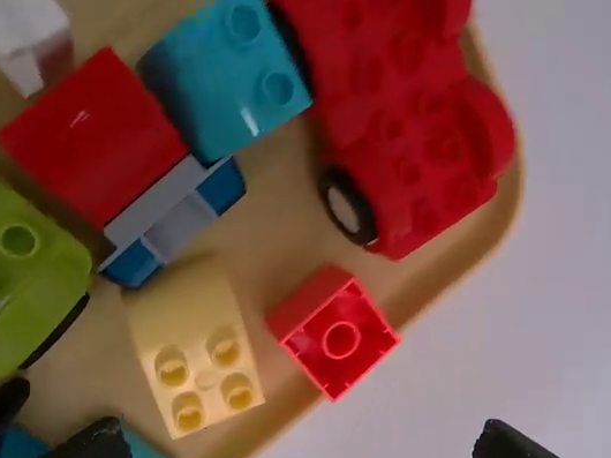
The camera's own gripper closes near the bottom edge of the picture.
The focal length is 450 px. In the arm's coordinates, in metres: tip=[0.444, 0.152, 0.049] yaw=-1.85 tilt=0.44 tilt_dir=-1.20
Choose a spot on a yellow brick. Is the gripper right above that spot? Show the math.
Yellow brick: pixel (196, 345)
Going straight down, the gripper lands at: (244, 363)
Offset right in the picture ≈ -0.013 m
Offset up in the picture ≈ 0.007 m
Picture right, in the arm's axes = (cos(yaw), sin(yaw)) = (cos(-1.85), sin(-1.85)) = (-0.276, -0.961)
Picture up, in the arm's axes = (-sin(yaw), cos(yaw)) = (0.961, -0.276)
Move = offset right × picture right + offset up × picture up = -0.013 × (-0.276, -0.961) + 0.007 × (0.961, -0.276) = (0.010, 0.011) m
New position = tip + move = (0.444, 0.152) + (0.010, 0.011) = (0.454, 0.163) m
Length of the move = √(0.010² + 0.011²) = 0.015 m
Lined up (within 0.02 m)? 0.015 < 0.02, so yes
